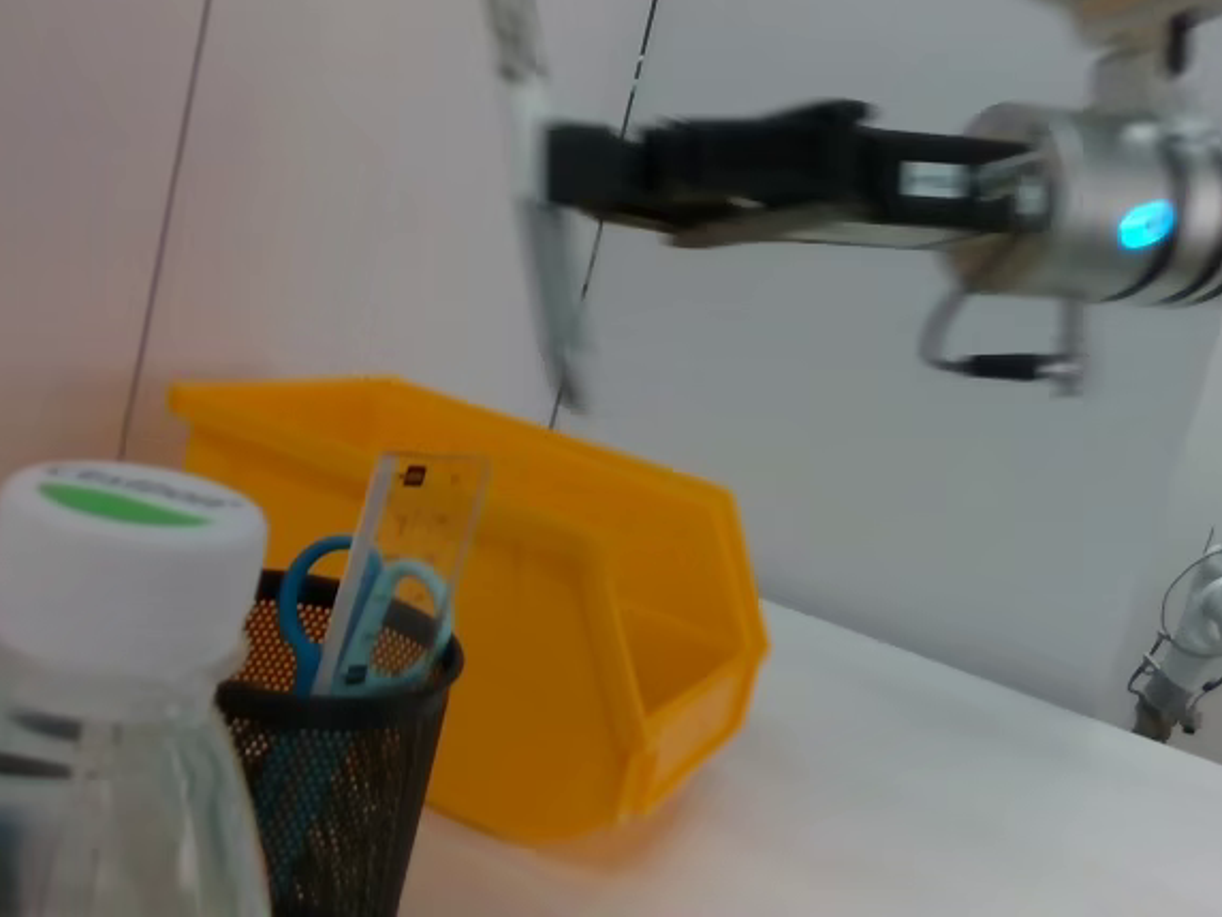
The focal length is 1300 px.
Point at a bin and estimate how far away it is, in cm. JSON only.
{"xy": [614, 638], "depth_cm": 42.5}
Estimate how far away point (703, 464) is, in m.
0.892
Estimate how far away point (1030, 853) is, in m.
0.564
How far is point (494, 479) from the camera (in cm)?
58.4
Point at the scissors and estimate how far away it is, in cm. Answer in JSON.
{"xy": [357, 676], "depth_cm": 31.2}
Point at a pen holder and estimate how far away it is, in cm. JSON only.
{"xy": [338, 766], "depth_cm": 30.6}
